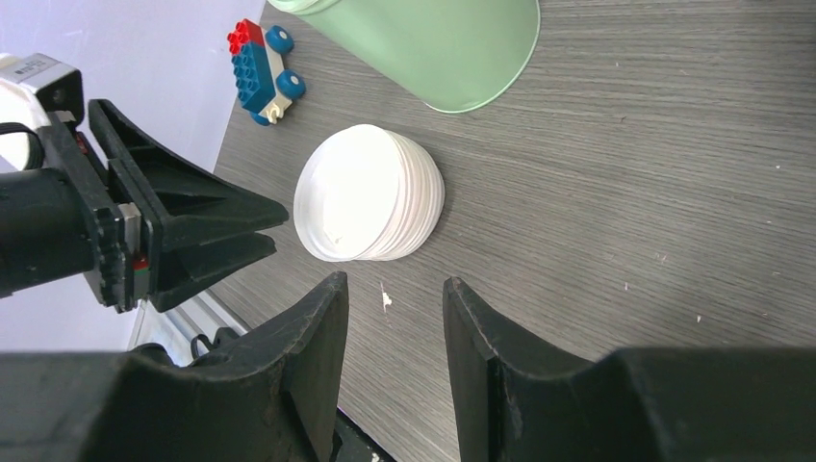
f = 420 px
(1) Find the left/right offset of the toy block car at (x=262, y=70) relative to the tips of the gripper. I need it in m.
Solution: left 0.131
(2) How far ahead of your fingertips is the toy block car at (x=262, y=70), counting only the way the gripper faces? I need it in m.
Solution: 0.297
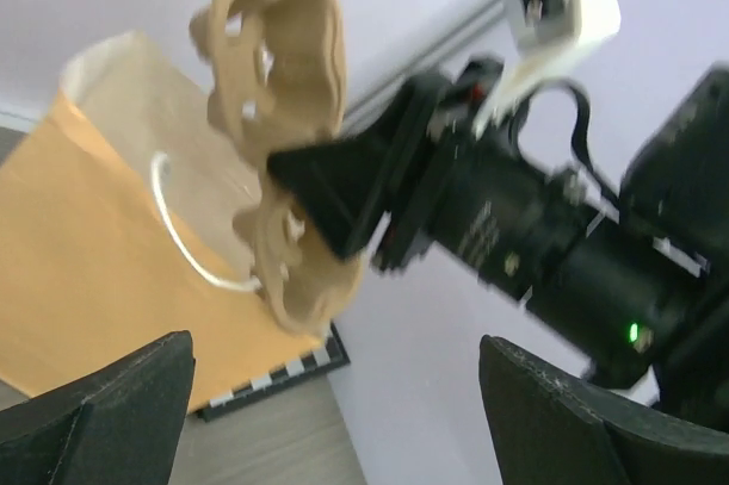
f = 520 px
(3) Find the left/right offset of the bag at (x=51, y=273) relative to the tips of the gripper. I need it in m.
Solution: left 0.192
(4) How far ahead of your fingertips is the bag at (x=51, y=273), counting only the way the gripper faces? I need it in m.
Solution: 0.145
